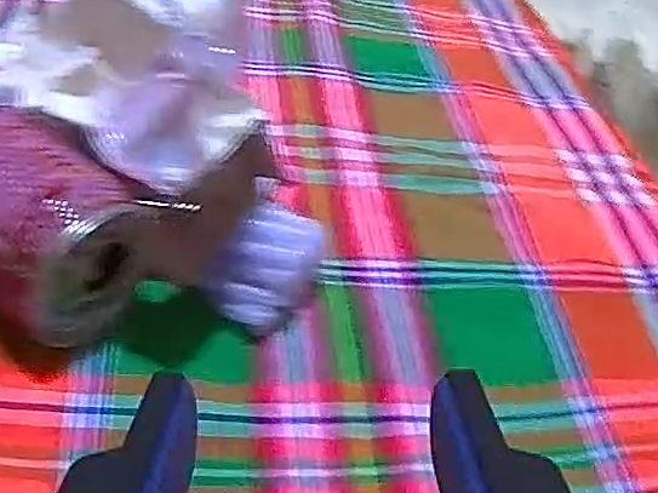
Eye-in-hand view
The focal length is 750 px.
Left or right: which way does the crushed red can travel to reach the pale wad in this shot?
Right.
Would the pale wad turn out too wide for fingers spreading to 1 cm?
Yes.
